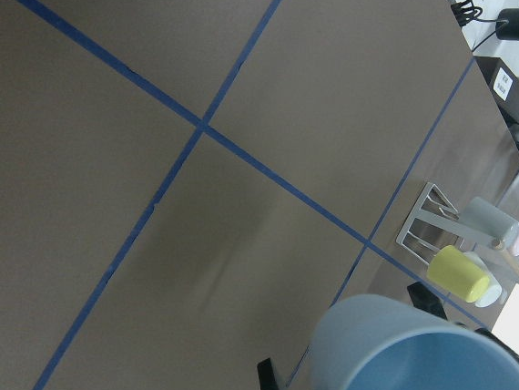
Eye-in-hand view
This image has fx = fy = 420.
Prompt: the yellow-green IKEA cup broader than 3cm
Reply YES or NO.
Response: YES

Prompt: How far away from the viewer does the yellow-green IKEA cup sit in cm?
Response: about 72.1cm

